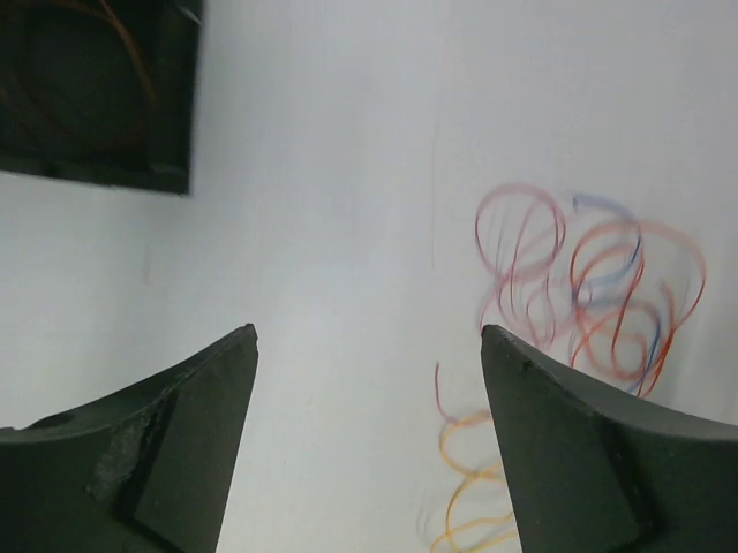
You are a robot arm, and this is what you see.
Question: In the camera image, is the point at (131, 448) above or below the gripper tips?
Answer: below

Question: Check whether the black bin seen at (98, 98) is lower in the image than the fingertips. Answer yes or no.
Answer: no

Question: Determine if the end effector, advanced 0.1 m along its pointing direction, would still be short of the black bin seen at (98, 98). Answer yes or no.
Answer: yes

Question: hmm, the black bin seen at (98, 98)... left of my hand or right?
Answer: left

